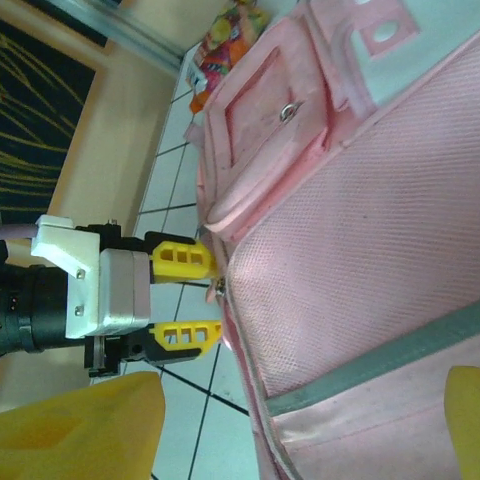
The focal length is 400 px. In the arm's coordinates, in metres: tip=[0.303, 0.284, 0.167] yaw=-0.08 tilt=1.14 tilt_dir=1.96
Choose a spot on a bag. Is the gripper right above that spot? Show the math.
Bag: pixel (405, 230)
Going straight down, the gripper lands at: (436, 405)
Offset right in the picture ≈ 0.003 m
Offset up in the picture ≈ 0.064 m
Picture right, in the arm's axes = (cos(yaw), sin(yaw)) = (cos(-0.08), sin(-0.08)) = (0.997, -0.080)
Picture up, in the arm's axes = (-sin(yaw), cos(yaw)) = (0.080, 0.997)
Move = offset right × picture right + offset up × picture up = 0.003 × (0.997, -0.080) + 0.064 × (0.080, 0.997) = (0.008, 0.064) m
Target = tip + move = (0.303, 0.284) + (0.008, 0.064) = (0.311, 0.348) m
Length of the move = √(0.008² + 0.064²) = 0.064 m
Lined up (within 0.02 m)? 0.064 ≥ 0.02, so no
